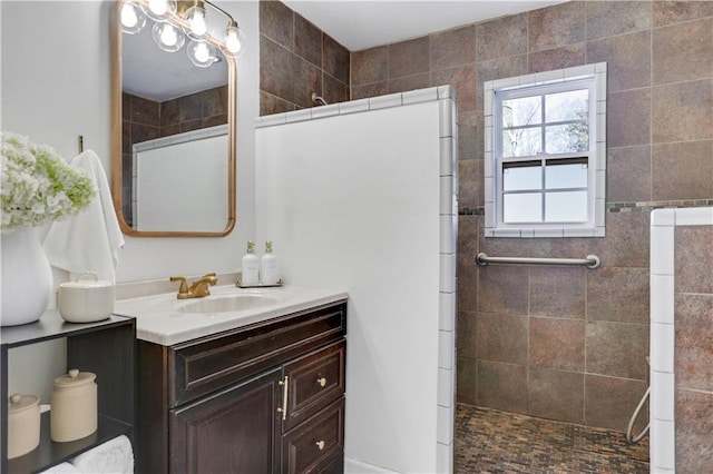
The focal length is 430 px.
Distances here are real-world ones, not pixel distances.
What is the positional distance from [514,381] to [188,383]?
2.15 meters

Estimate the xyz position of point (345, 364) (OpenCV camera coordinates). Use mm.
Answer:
(-49, 588, 1962)

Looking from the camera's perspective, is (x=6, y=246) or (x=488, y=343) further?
(x=488, y=343)

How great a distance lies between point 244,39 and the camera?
6.98ft

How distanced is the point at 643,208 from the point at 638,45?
906 millimetres

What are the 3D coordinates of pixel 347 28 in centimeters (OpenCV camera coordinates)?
(-6, -138, 282)

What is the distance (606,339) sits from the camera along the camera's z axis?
246 centimetres

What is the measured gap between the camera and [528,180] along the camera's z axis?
272 cm

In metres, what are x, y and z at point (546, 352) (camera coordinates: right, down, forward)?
(1.16, 0.70, 2.60)

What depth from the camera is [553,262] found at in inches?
99.8

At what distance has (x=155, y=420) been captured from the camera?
3.95 feet

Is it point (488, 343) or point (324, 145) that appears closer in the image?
point (324, 145)

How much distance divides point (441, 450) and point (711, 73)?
7.62 ft

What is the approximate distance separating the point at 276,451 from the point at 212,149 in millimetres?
1363

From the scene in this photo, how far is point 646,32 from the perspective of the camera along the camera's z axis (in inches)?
92.0

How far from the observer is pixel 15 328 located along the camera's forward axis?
1.05m

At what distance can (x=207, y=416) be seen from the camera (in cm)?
128

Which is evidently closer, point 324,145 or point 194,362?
point 194,362

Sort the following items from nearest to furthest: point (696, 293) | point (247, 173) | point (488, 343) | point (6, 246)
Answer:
1. point (6, 246)
2. point (696, 293)
3. point (247, 173)
4. point (488, 343)

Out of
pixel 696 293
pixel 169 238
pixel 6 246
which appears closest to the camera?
pixel 6 246

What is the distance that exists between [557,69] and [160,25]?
2.16 meters

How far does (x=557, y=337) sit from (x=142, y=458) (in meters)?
2.27

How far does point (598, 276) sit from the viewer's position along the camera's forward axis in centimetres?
246
